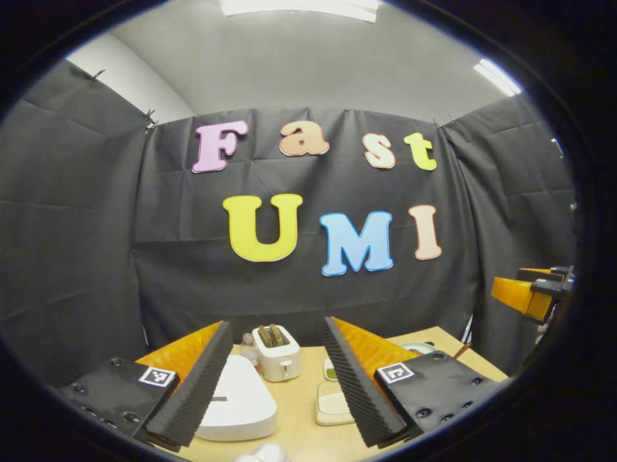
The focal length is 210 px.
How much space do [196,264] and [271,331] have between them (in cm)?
49.1

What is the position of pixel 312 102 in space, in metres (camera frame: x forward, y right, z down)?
(2.258, 0.139, -1.933)

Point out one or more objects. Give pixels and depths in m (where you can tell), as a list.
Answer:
- white rice cooker [238, 401]
- white toaster [277, 360]: 0.528 m
- small bottle [247, 346]: 0.557 m
- wooden table [299, 424]

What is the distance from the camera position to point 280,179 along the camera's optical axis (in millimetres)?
934

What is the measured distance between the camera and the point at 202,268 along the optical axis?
0.835m

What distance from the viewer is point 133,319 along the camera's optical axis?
2.126 feet

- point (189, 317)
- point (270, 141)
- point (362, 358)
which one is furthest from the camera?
point (270, 141)

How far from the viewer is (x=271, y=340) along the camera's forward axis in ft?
2.050

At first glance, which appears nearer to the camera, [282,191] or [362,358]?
[362,358]

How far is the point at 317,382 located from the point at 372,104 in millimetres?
3051

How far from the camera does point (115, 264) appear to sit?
619 millimetres

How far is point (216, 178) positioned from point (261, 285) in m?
0.615

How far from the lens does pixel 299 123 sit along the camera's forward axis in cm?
98.2

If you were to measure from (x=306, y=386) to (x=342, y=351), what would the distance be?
2.170ft

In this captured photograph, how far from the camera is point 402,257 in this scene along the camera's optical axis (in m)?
0.957

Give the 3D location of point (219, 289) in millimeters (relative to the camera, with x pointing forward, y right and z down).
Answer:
(838, -397, 304)

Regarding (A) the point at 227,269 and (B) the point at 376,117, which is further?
(B) the point at 376,117

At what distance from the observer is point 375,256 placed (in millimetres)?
945
